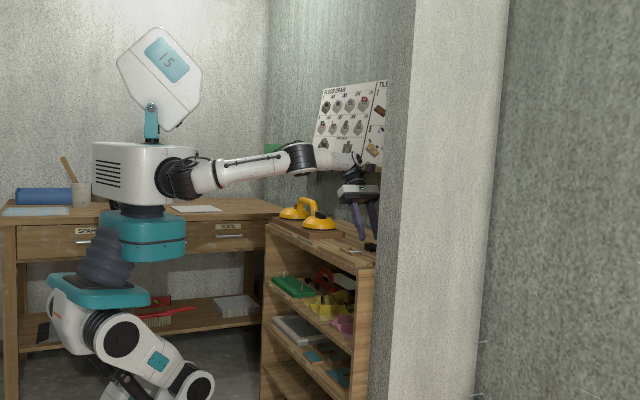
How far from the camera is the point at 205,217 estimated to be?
2.277 m

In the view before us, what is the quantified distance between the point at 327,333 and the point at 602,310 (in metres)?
0.746

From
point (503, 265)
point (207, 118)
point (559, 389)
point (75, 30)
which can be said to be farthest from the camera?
point (207, 118)

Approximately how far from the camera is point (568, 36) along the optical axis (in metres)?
1.169

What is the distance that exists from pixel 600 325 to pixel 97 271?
50.51 inches

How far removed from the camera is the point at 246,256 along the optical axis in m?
2.954

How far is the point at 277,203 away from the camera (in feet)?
9.207

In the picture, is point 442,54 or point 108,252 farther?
point 108,252

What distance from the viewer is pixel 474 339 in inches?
56.13

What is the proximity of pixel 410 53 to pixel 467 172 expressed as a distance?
35.1cm

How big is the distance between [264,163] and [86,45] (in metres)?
1.683

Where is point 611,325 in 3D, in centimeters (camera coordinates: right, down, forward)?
(62.7, 27.0, 108.1)

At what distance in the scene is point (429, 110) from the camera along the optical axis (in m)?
1.253

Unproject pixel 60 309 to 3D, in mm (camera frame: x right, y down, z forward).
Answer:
(-717, 303, 1388)

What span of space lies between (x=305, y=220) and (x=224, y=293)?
1456 mm

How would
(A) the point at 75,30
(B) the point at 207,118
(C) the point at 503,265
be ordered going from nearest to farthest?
(C) the point at 503,265 → (A) the point at 75,30 → (B) the point at 207,118

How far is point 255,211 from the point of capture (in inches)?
96.14

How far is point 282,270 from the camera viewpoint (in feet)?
6.645

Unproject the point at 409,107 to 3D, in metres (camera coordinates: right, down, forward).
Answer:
(0.218, -0.226, 1.226)

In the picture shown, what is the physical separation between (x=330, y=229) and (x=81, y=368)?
62.12 inches

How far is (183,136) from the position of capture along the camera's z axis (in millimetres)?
2773

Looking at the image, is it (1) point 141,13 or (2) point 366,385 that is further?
(1) point 141,13

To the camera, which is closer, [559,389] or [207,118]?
[559,389]
